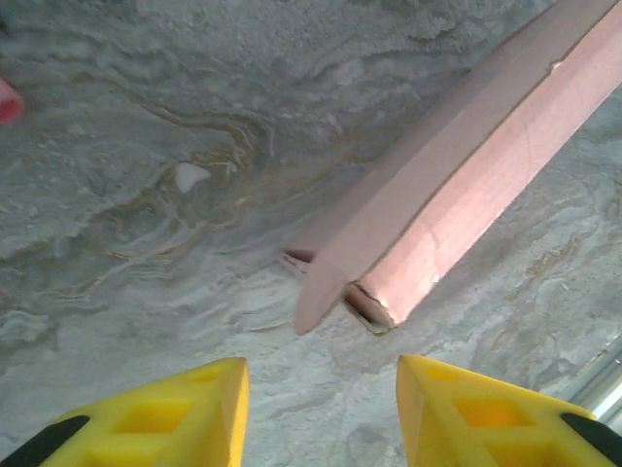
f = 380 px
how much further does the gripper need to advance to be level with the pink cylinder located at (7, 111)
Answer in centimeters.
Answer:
15.3 cm
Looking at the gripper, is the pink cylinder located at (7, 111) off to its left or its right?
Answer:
left
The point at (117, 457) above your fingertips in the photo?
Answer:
no
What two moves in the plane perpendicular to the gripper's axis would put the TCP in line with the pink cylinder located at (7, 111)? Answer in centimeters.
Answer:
left 17.8 cm, then up 4.2 cm
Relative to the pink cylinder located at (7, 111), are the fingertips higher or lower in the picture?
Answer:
lower
